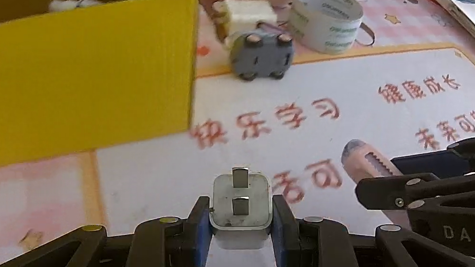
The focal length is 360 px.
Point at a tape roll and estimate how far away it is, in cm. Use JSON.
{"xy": [326, 19], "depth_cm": 34.9}
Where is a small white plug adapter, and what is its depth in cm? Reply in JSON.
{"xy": [240, 209], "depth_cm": 13.2}
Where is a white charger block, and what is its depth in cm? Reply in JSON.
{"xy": [246, 16], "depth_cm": 36.1}
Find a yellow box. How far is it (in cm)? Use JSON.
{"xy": [30, 71], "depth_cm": 17.8}
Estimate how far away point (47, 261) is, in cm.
7.5
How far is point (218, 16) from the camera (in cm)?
39.4
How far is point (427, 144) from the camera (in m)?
0.305
